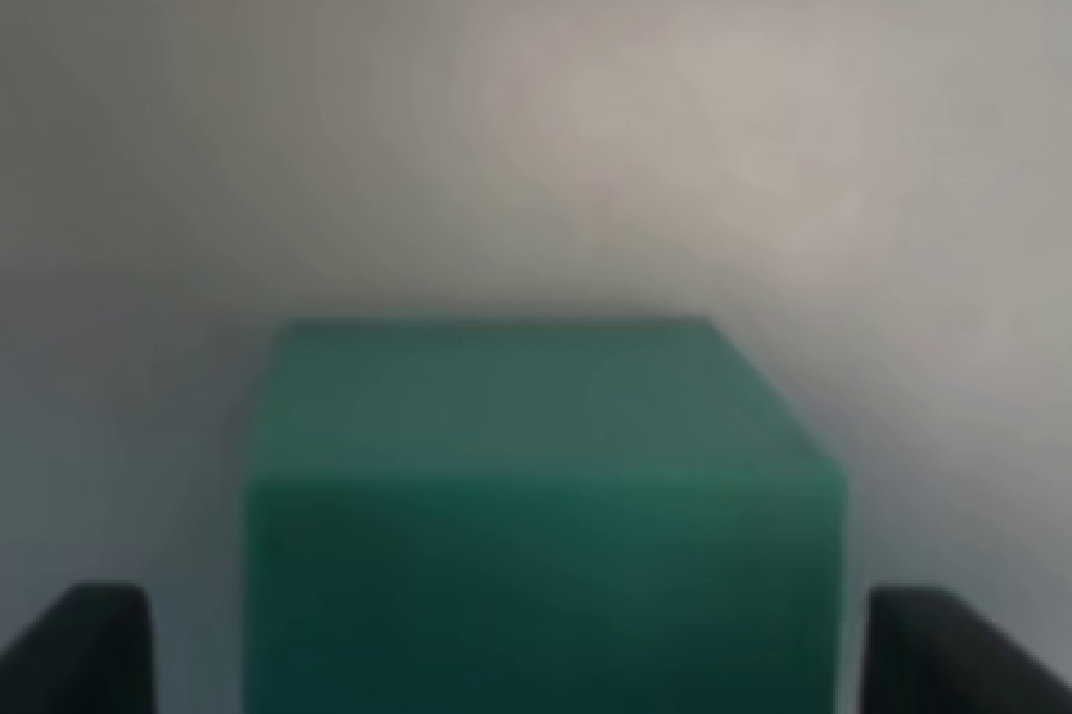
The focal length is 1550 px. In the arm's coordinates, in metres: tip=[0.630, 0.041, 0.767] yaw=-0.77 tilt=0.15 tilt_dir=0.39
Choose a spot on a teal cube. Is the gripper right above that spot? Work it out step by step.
Teal cube: at (541, 586)
Spot straight below the gripper: (514, 641)
Gap right in the picture ≈ 0.000 m
Gap up in the picture ≈ 0.011 m
Picture right, in the arm's axes = (cos(yaw), sin(yaw)) = (cos(-0.77), sin(-0.77)) = (0.718, -0.696)
Picture up, in the arm's axes = (-sin(yaw), cos(yaw)) = (0.696, 0.718)
Move = gap right * picture right + gap up * picture up = 0.000 * (0.718, -0.696) + 0.011 * (0.696, 0.718) = (0.008, 0.008) m
Target = tip + move = (0.630, 0.041) + (0.008, 0.008) = (0.638, 0.049) m
Length of the move = sqrt(0.008^2 + 0.008^2) = 0.011 m
Lined up (within 0.02 m)? 0.011 < 0.02, so yes
